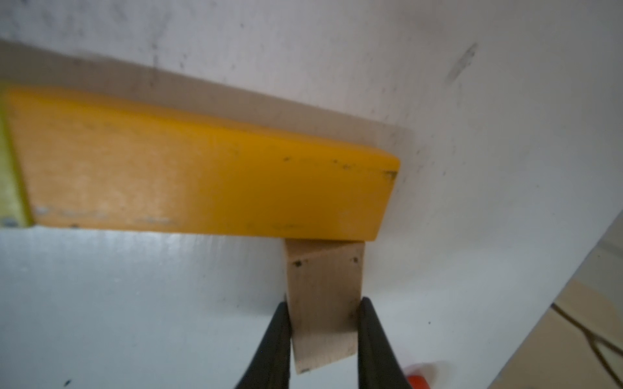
- Quick one: the spot at 489,184 or the orange block at 201,162, which is farther out from the camera?
- the spot at 489,184
- Quick one: the spot at 316,316 or the spot at 304,157, which is farther out from the camera?
- the spot at 316,316
- Need depth of the spot at 359,18 from the camera.
- 65 mm
- camera to the spot at 320,257 distance pls
- 75 mm
- Let me know the depth of the spot at 325,59.
- 66 mm
- Please tell me the depth of the spot at 288,123 as seen from the camera.
- 69 mm
- how far between the spot at 320,257 and the orange block at 201,162
- 46 mm
- How much is the distance from the spot at 325,59 to the spot at 359,18?
- 15 mm
